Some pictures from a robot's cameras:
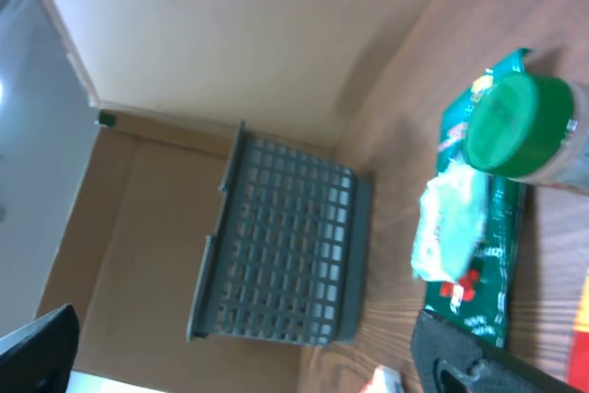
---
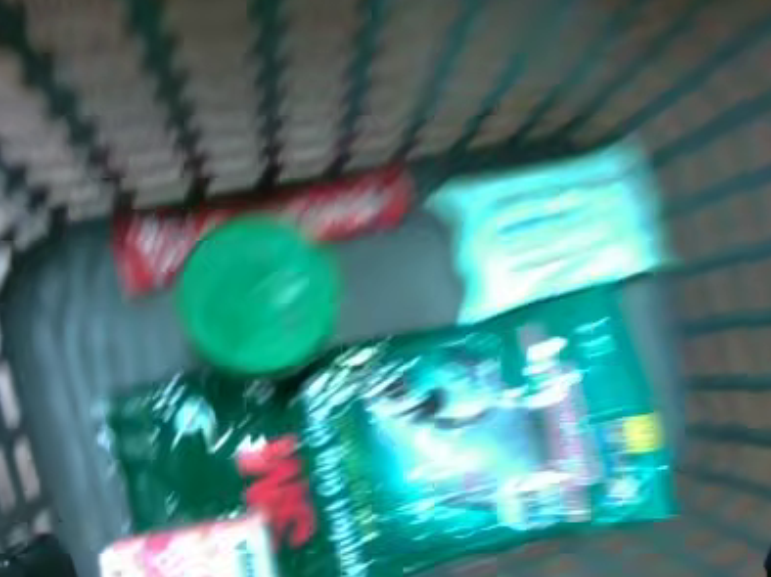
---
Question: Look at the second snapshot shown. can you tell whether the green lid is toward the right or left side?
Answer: Left.

